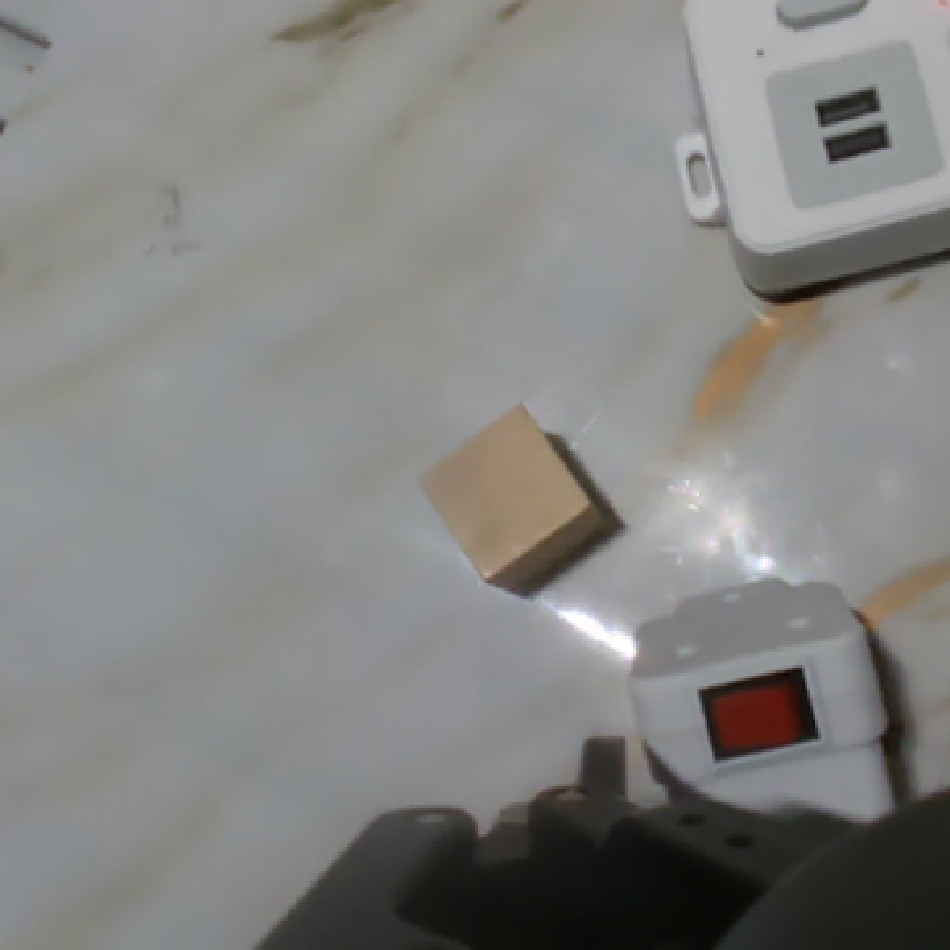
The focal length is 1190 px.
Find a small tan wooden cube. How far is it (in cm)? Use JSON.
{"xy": [518, 494], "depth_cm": 26.7}
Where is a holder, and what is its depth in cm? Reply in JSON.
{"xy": [758, 700], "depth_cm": 20.7}
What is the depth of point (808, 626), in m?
0.217
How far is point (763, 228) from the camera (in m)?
0.268
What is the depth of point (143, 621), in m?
0.308
